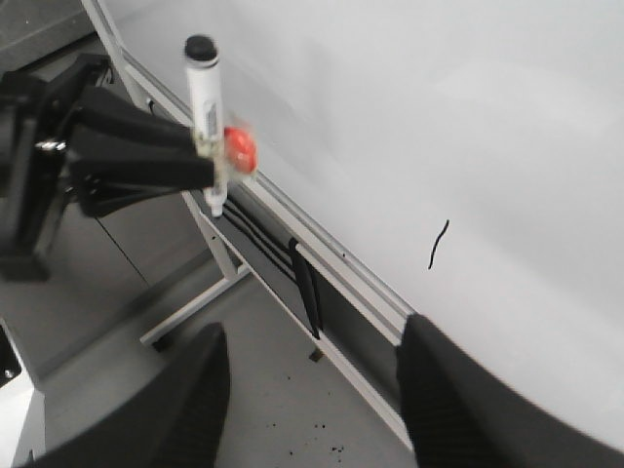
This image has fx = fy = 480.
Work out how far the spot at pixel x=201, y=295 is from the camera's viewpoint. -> approx. 138.7 cm
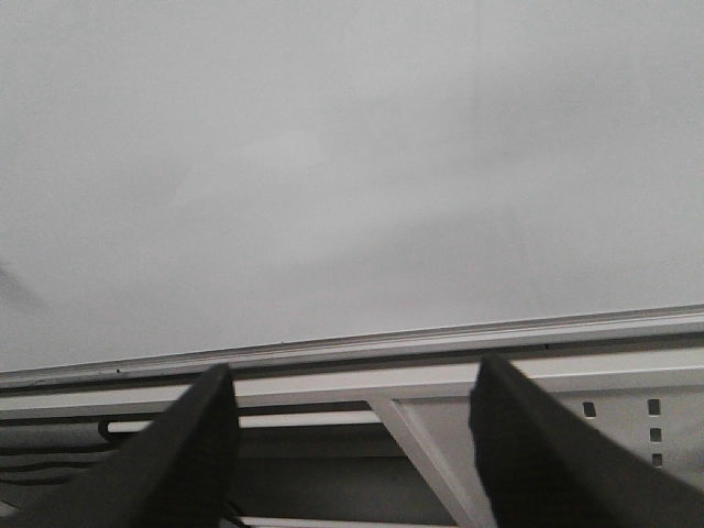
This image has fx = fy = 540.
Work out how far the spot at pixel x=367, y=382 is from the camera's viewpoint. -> approx. 38.6 cm
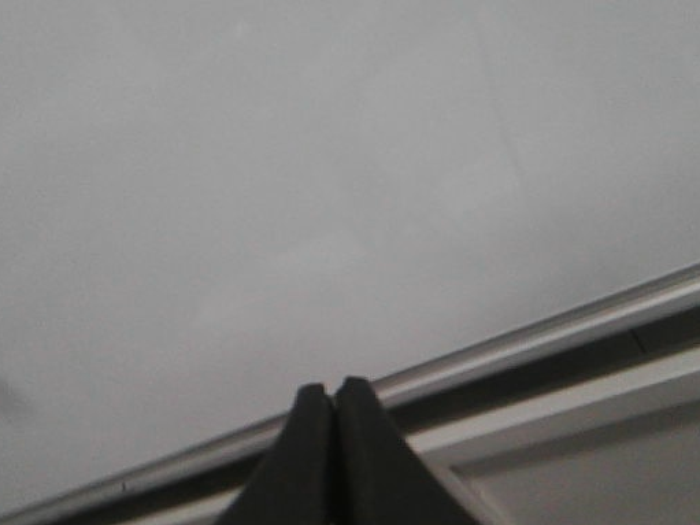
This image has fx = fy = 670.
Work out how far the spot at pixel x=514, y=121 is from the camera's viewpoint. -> approx. 26.1 cm
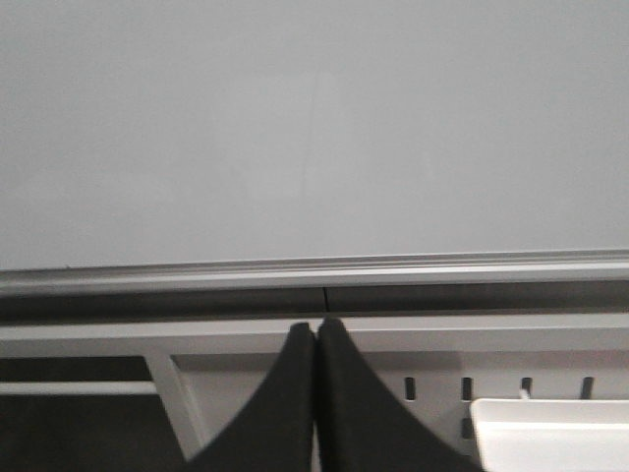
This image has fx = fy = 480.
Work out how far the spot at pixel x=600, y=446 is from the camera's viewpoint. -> approx. 31.7 cm
